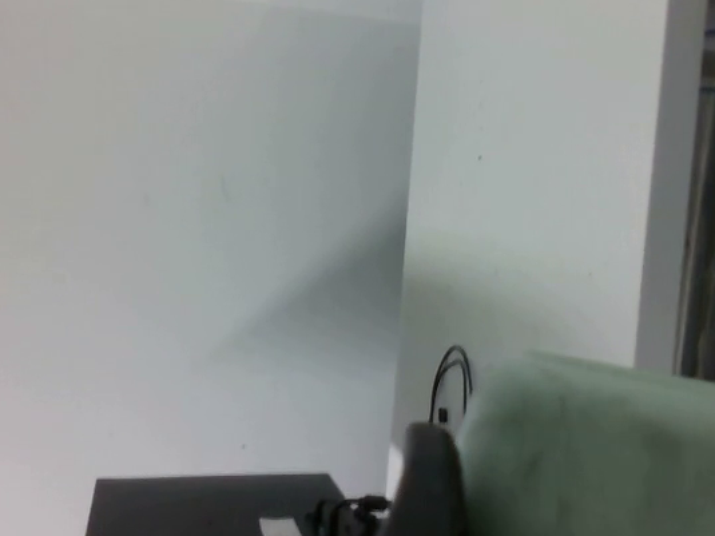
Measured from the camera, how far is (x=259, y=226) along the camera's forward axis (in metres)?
1.00

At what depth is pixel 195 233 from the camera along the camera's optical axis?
973 millimetres

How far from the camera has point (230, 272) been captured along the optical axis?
99.3cm

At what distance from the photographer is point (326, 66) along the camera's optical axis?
1.01 m

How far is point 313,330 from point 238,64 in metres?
0.34

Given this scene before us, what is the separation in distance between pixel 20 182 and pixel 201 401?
33.2 cm

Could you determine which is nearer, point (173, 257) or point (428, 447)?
point (428, 447)

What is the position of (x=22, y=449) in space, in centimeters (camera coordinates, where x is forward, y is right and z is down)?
(92.3, -38.3, 20.8)

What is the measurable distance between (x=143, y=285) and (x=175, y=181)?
13.0 centimetres

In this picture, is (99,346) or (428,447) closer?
(428,447)

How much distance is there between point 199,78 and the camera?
3.143 feet

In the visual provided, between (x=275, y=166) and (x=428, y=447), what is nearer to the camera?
(x=428, y=447)

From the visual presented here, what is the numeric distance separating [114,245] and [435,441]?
88.4cm

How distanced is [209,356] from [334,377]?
0.556 feet

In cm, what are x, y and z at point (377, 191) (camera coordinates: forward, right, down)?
(105.8, 2.6, -10.0)

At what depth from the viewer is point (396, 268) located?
1.09 m

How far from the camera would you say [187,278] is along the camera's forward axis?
3.195 ft

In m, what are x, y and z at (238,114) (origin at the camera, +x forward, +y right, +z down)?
(0.978, -0.145, -0.187)

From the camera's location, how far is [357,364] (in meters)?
1.07

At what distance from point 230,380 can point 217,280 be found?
0.13 metres

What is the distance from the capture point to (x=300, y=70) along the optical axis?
99.9cm
